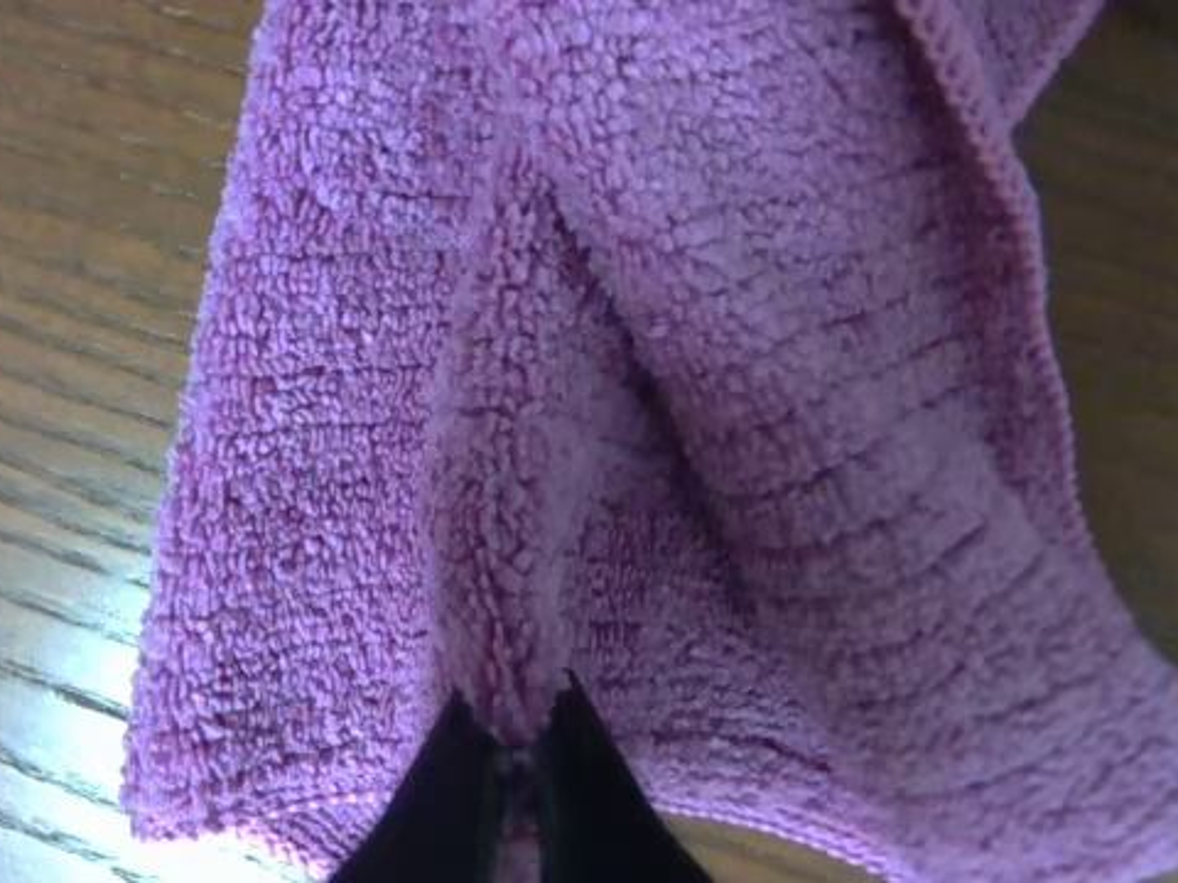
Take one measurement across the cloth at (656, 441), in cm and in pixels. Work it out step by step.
Physical span: about 12.5 cm
Endpoints: (177, 441), (1071, 441)
Apparent span = 1071 - 177 = 894 px
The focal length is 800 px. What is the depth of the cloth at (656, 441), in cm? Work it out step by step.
Distance from the camera = focal length * physical span / apparent span = 800 * 12.5 / 894 = 11.2 cm
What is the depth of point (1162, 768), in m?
0.106
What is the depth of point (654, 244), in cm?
10.2
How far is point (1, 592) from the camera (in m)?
0.122
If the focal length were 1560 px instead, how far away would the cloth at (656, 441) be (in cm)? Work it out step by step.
Distance from the camera = focal length * physical span / apparent span = 1560 * 12.5 / 894 = 21.8 cm
